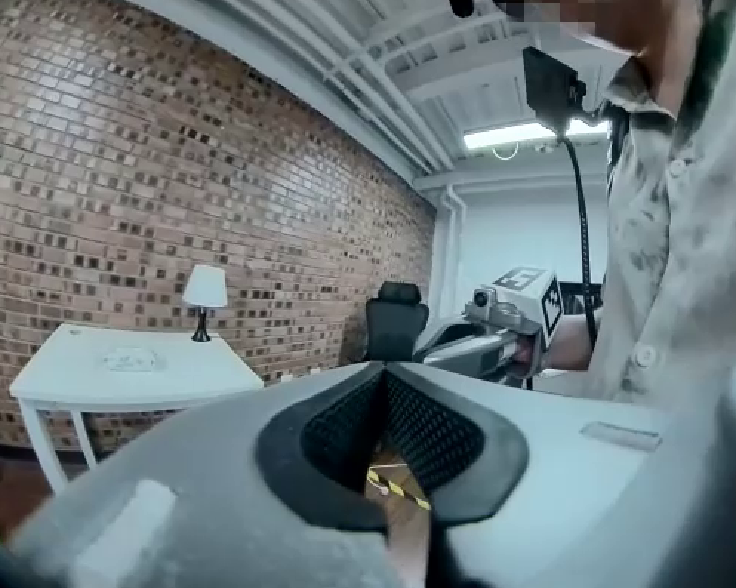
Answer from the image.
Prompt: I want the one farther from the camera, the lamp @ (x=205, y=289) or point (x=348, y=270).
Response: Point (x=348, y=270) is further.

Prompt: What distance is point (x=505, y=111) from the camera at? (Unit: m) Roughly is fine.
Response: The camera is 1.5 metres from point (x=505, y=111).

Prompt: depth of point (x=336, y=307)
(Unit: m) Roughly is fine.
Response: Estimated at 1.8 metres.

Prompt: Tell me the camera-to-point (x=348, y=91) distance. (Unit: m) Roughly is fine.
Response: Looks like 1.2 metres.

